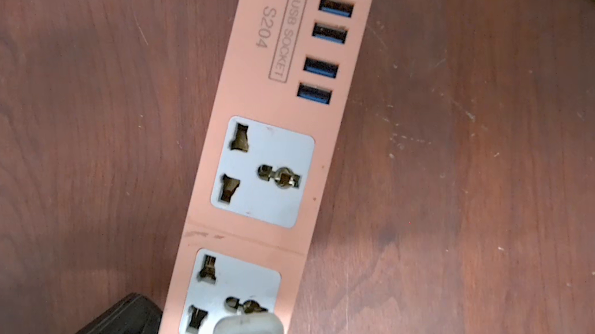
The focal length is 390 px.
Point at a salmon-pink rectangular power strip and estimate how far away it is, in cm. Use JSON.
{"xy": [302, 9], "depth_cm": 17.2}
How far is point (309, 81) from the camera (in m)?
0.170
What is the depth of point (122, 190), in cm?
18.9
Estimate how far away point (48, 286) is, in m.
0.192
